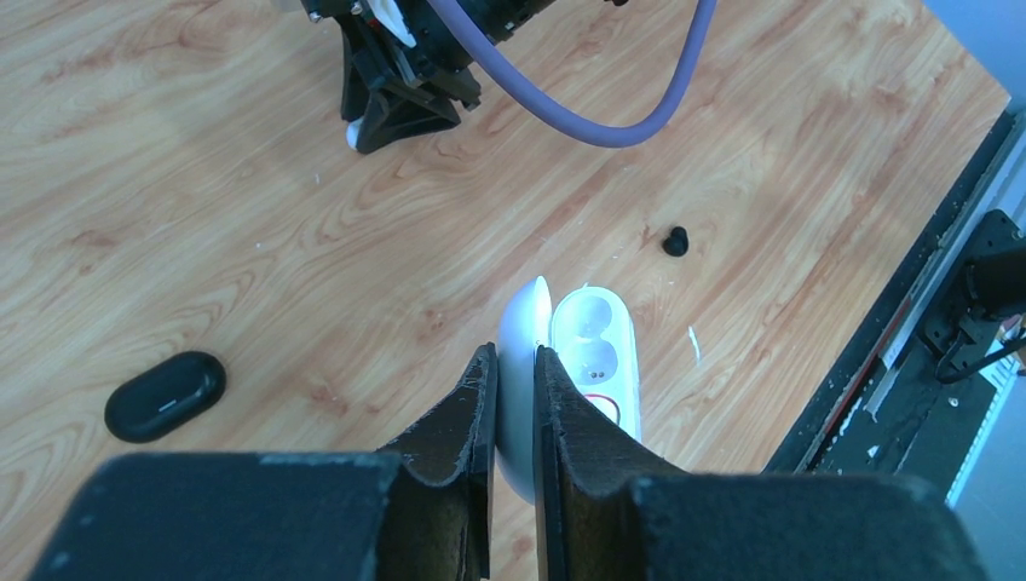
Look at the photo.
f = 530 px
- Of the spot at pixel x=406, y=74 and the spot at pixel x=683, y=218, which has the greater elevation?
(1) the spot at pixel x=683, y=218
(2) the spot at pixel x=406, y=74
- 2
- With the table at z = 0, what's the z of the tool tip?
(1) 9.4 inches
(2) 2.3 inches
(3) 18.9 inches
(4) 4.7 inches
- 1
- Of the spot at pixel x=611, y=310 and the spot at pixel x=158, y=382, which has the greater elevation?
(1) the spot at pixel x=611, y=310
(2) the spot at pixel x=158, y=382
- 1
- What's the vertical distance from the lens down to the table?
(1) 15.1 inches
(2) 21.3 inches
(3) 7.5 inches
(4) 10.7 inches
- 1
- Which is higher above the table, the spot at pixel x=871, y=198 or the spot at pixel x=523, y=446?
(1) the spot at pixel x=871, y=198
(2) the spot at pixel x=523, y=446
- 2
